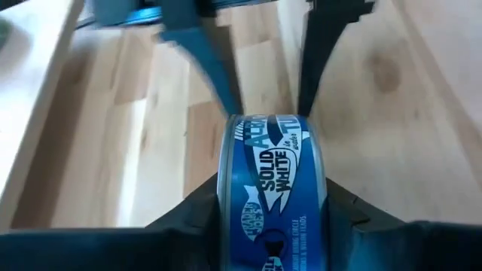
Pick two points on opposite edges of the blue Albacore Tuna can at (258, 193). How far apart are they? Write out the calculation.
True span ≈ 3.5 cm
Edge pixels: (218, 193), (326, 193)
Span in the image = 326 - 218 = 108 px
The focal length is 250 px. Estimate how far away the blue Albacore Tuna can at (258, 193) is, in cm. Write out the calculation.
Depth = focal length × true span / span in the image = 250 × 3.5 / 108 = 8.1 cm
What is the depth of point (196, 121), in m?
0.191
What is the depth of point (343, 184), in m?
0.143
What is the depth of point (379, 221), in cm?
6.1
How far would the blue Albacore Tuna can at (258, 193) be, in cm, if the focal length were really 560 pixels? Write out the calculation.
Depth = focal length × true span / span in the image = 560 × 3.5 / 108 = 18.1 cm
